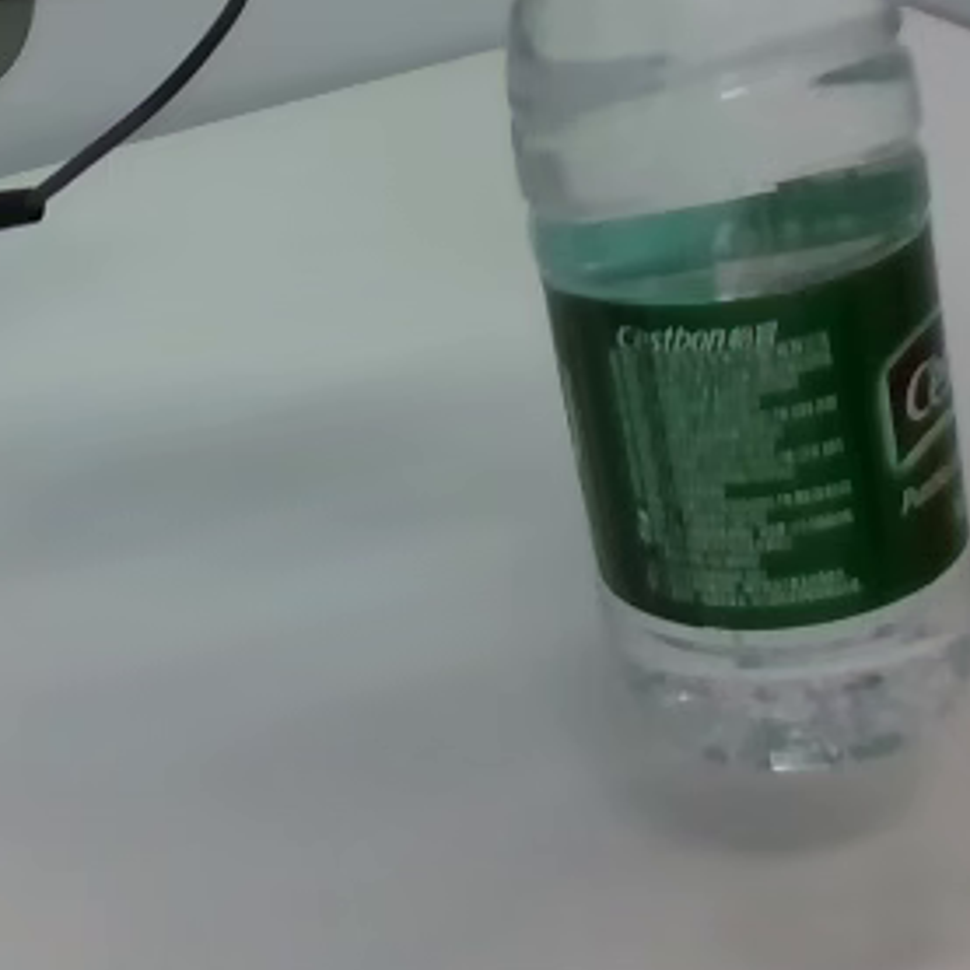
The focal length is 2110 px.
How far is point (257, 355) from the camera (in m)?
0.61
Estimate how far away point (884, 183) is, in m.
0.30
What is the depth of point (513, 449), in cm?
53.5
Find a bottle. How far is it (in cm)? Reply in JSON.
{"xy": [712, 89], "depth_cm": 29.6}
